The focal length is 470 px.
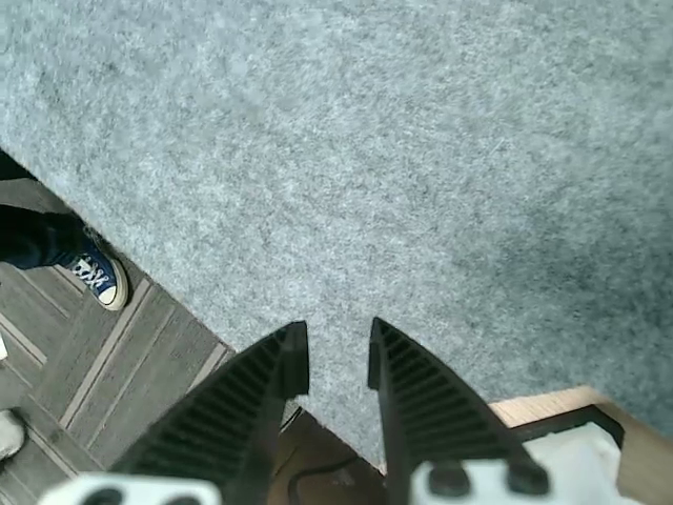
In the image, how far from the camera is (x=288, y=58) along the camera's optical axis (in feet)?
0.724

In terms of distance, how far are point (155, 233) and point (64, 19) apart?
127 millimetres

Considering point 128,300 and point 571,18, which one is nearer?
point 571,18

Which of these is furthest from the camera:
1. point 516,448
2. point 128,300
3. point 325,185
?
point 128,300

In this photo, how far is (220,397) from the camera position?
0.102 metres

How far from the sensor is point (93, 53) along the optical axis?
9.99 inches

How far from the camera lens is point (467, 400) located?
95mm

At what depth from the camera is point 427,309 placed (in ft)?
0.697

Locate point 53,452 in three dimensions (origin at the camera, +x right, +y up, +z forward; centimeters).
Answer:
(-74.8, -52.9, 126.2)

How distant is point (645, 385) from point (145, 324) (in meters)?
1.111

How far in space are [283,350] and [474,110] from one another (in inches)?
5.32

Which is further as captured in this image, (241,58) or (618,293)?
(241,58)

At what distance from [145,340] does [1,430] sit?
519 millimetres

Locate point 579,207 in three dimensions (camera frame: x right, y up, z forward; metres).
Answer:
(0.097, 0.018, 0.189)

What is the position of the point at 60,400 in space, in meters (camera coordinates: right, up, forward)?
(-0.711, -0.380, 1.235)

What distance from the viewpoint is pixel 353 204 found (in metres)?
0.218

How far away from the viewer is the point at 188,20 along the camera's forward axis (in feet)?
0.770

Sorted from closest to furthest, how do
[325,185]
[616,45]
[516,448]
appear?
[516,448]
[616,45]
[325,185]

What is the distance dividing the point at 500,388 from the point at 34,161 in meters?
0.275

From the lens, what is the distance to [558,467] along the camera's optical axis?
7.58 inches

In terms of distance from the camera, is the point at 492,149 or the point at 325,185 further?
the point at 325,185

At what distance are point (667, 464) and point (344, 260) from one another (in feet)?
0.513

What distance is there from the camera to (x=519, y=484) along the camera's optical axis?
0.071 metres
